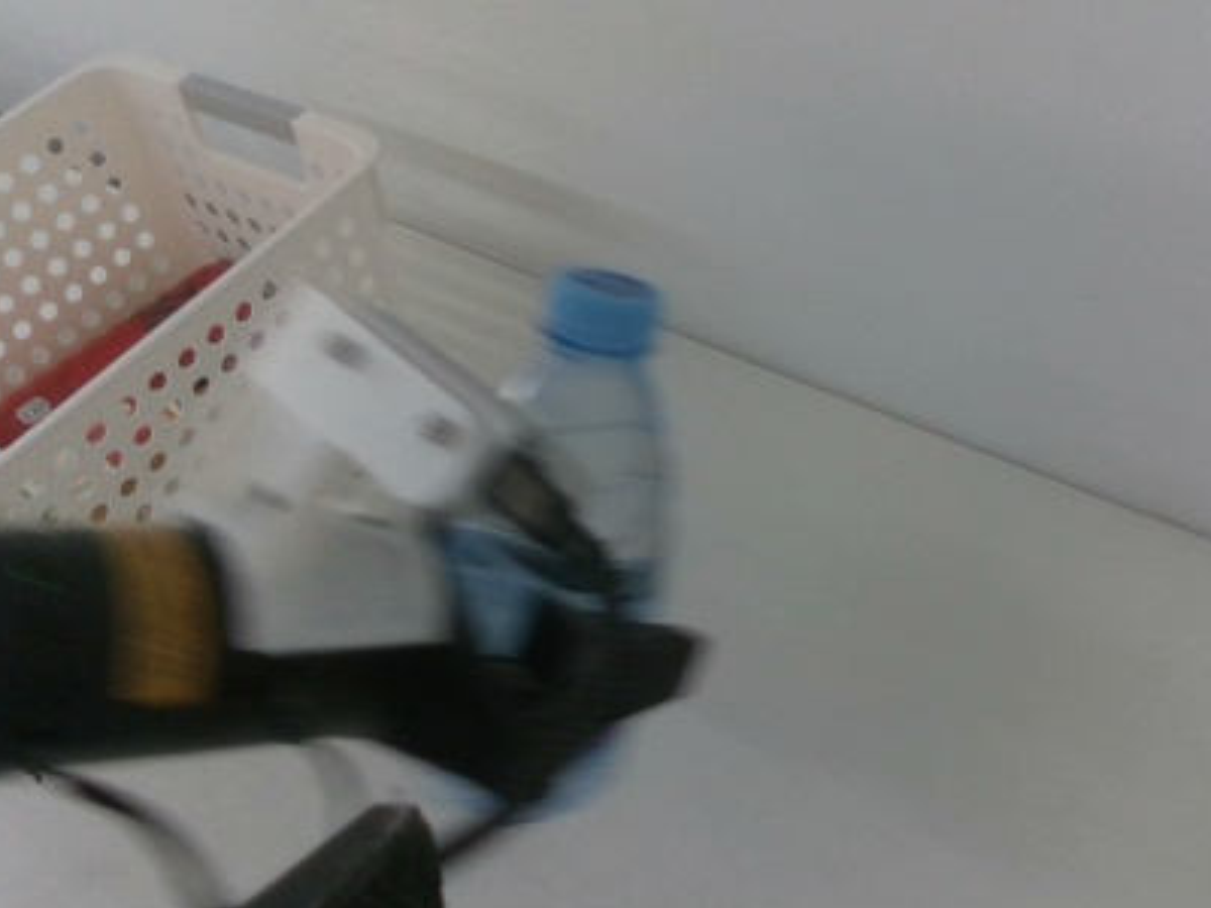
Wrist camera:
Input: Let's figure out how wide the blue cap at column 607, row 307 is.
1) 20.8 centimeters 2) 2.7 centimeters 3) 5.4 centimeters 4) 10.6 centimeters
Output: 2
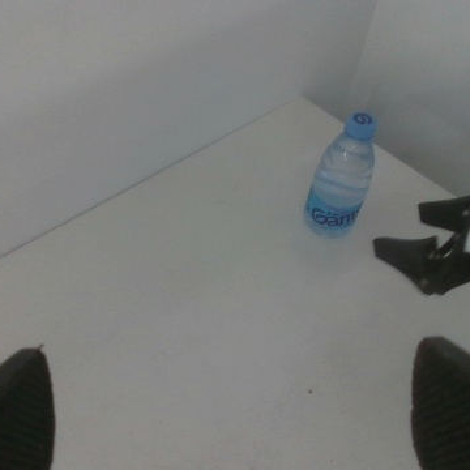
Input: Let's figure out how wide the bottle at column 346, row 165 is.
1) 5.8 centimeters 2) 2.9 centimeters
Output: 1
